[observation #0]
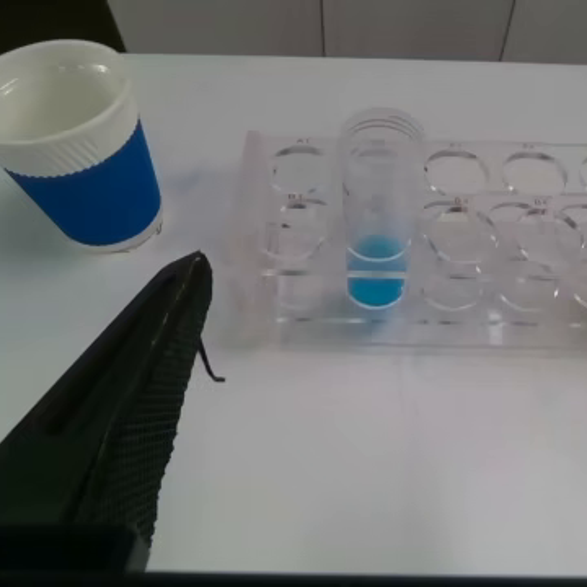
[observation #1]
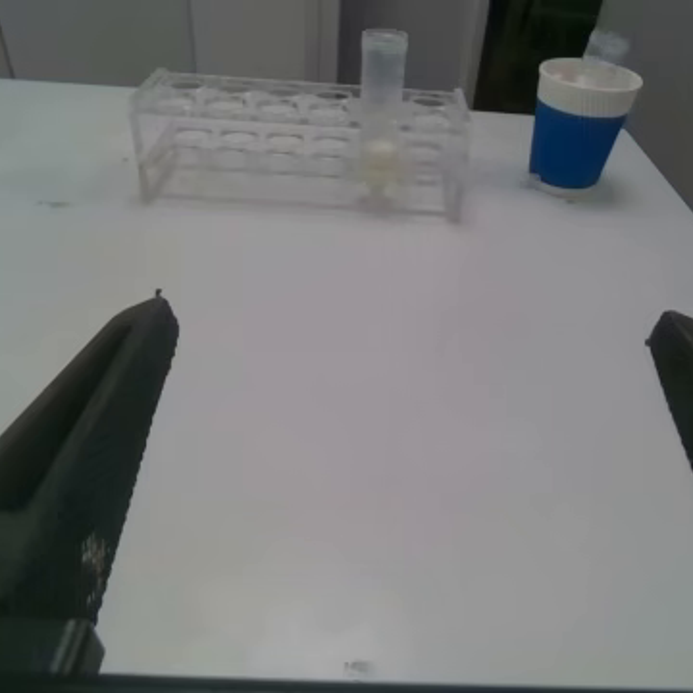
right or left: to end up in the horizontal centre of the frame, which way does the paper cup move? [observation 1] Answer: Left
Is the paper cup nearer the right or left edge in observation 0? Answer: Left
